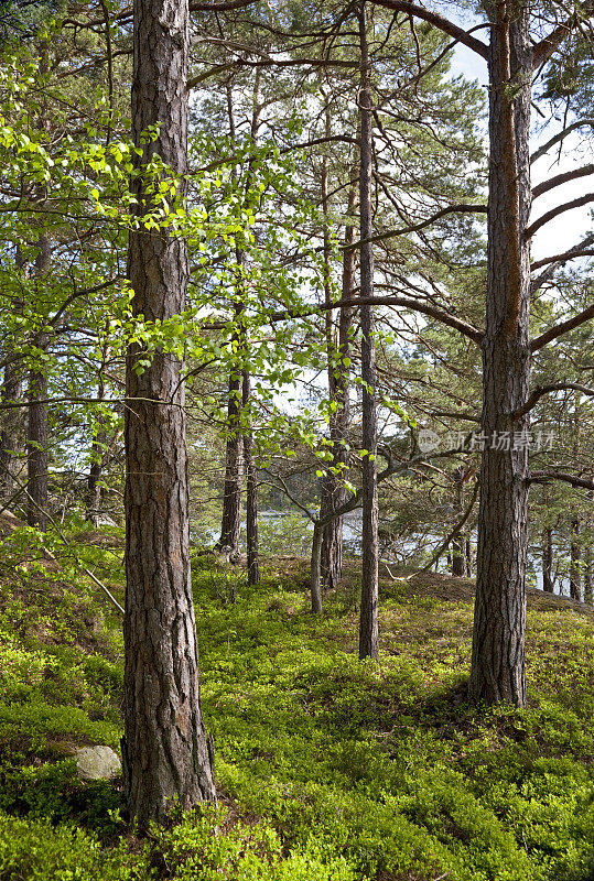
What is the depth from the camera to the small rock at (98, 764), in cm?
452.0
